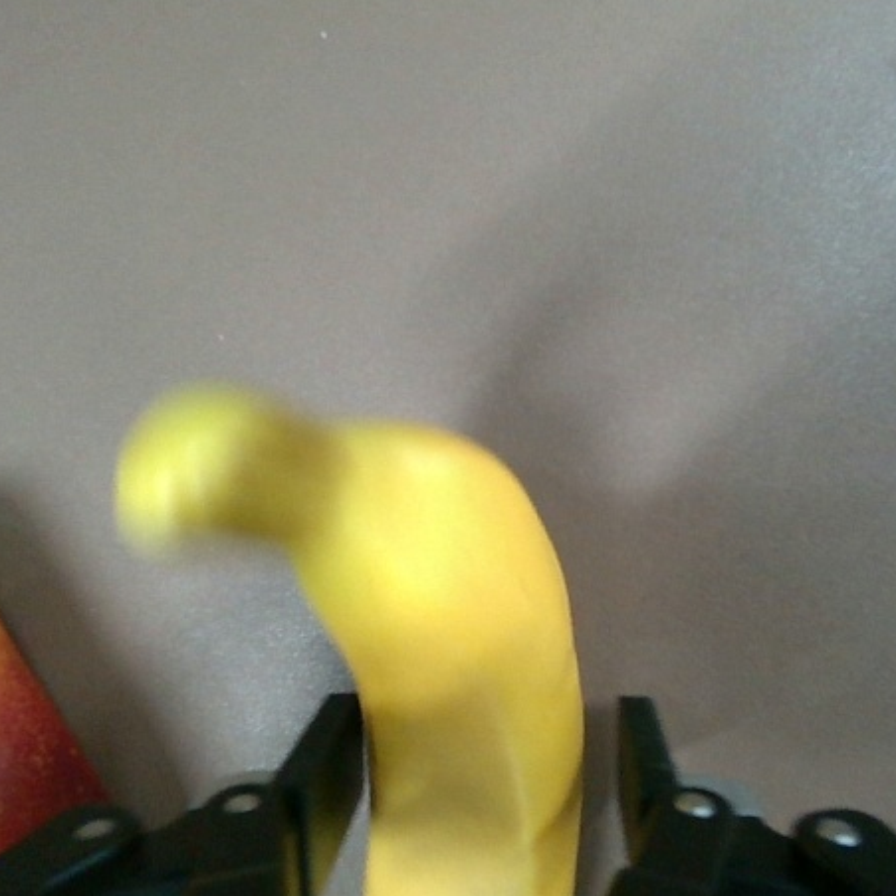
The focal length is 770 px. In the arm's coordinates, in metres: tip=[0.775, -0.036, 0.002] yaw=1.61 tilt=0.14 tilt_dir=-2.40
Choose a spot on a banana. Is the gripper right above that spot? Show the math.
Banana: pixel (441, 621)
Going straight down, the gripper lands at: (487, 760)
Gap right in the image: about -0.004 m
Gap up in the image: about 0.035 m
Image right, in the arm's axes = (cos(yaw), sin(yaw)) = (cos(1.61), sin(1.61)) = (-0.039, 0.999)
Image up, in the arm's axes = (-sin(yaw), cos(yaw)) = (-0.999, -0.039)
Move = gap right * image right + gap up * image up = -0.004 * (-0.039, 0.999) + 0.035 * (-0.999, -0.039) = (-0.035, -0.005) m
New position = tip + move = (0.775, -0.036) + (-0.035, -0.005) = (0.740, -0.041) m
Distance to move = sqrt((-0.035)^2 + (-0.005)^2) = 0.035 m
Lined up (within 0.02 m)? 0.035 >= 0.02, so no
